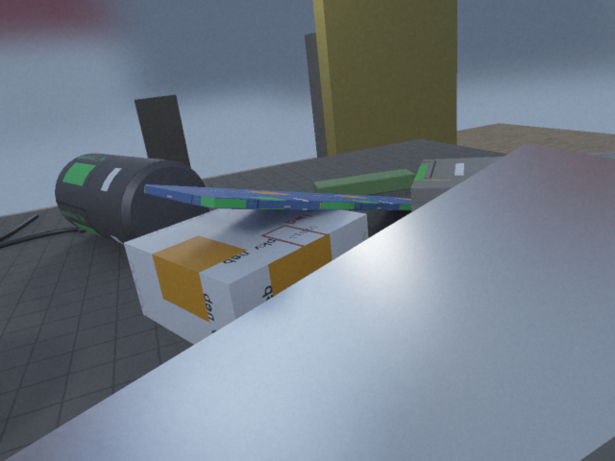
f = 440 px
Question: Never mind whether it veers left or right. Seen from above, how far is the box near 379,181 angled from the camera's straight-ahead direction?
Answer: Roughly 84 deg.

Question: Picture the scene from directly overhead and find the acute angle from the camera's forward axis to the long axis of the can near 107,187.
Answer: Roughly 46 deg.

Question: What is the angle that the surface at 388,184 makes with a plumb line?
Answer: Roughly 0 deg.

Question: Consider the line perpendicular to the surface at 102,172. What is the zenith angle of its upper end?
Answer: Roughly 35 deg.

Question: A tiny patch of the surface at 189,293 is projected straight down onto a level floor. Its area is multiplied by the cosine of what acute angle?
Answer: Roughly 90 deg.

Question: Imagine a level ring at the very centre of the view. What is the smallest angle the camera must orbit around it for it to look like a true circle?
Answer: Roughly 70 deg.

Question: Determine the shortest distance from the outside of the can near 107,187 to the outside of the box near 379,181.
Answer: Roughly 4.0 in.

